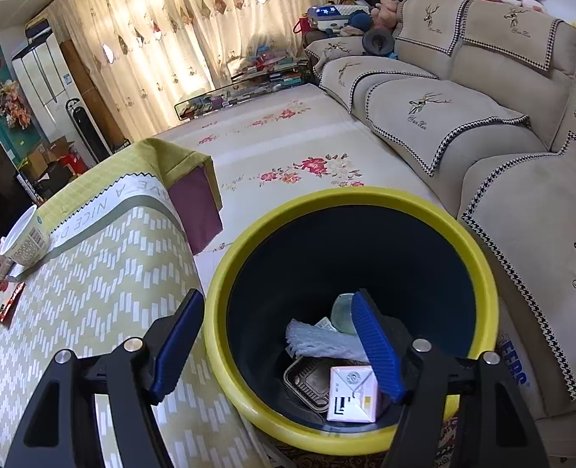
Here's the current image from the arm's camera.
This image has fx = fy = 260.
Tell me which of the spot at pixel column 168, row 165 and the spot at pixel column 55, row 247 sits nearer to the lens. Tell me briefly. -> The spot at pixel column 55, row 247 is nearer.
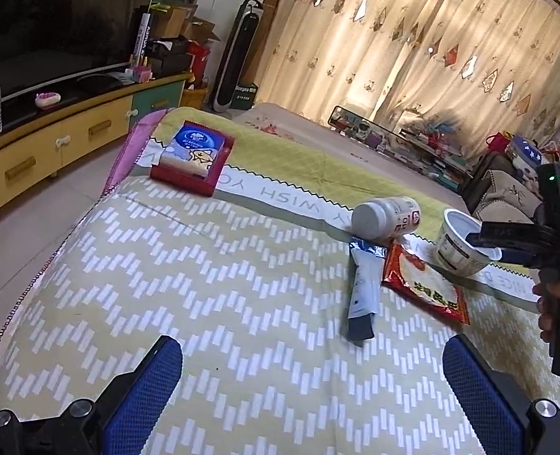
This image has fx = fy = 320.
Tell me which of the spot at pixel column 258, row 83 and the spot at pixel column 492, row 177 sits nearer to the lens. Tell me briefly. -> The spot at pixel column 492, row 177 is nearer.
